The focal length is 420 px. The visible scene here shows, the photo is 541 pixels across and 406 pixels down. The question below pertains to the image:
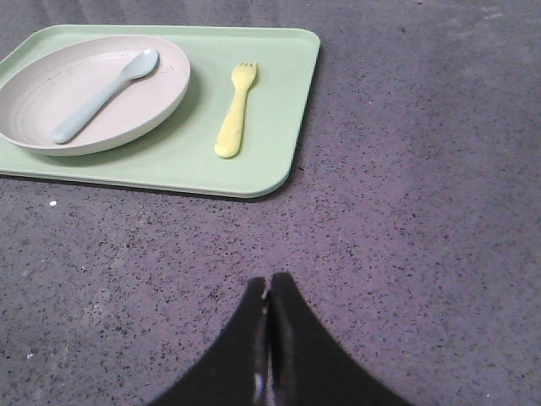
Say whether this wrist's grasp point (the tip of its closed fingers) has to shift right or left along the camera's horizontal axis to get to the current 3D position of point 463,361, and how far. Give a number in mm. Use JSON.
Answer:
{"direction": "right", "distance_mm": 110}

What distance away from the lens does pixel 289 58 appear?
0.477 metres

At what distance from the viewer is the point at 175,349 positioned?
0.858 feet

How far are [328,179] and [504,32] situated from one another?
12.26 inches

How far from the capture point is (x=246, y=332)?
3.28 inches

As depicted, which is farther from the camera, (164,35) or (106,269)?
(164,35)

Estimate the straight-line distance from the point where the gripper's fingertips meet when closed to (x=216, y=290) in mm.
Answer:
178

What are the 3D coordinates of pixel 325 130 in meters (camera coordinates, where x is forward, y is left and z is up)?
(0.391, -0.054, 0.059)

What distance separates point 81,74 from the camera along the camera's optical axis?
48.2cm

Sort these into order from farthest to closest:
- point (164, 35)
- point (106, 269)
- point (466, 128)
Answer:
point (164, 35) > point (466, 128) > point (106, 269)

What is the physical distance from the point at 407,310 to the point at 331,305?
0.048 m

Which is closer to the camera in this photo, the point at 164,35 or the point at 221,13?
the point at 164,35

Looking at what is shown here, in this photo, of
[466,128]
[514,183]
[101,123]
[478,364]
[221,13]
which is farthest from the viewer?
[221,13]

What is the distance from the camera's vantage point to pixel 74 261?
0.312m

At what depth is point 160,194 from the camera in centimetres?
35.4

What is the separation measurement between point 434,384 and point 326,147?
0.683ft

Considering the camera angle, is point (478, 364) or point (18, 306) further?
point (18, 306)

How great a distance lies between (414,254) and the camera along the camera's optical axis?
0.293m

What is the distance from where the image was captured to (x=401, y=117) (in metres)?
0.395

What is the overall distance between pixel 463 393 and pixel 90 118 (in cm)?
38.5

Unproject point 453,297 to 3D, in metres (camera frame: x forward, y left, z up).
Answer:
(0.269, -0.119, -0.067)

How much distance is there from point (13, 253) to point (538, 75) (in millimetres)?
503

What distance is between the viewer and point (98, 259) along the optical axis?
1.025 feet

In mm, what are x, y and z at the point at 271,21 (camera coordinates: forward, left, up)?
(549, -5, 225)

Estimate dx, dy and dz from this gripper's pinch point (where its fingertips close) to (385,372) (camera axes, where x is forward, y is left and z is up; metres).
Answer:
(0.125, -0.065, -0.071)

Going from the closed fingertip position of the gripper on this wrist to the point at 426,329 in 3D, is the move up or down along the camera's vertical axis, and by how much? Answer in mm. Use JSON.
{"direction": "down", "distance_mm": 51}

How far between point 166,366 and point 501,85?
396 mm
